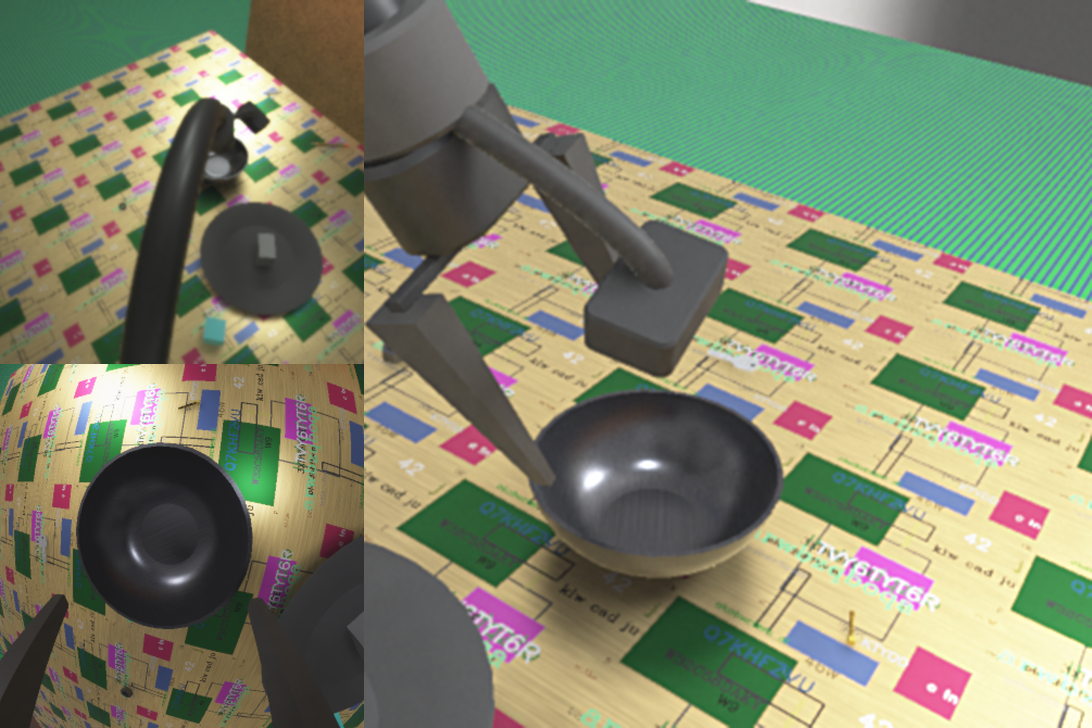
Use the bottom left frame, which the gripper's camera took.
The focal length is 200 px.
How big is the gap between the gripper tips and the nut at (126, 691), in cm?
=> 23.4 cm
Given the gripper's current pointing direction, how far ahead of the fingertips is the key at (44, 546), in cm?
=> 13.7 cm
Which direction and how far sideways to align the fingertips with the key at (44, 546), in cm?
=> left 17.2 cm
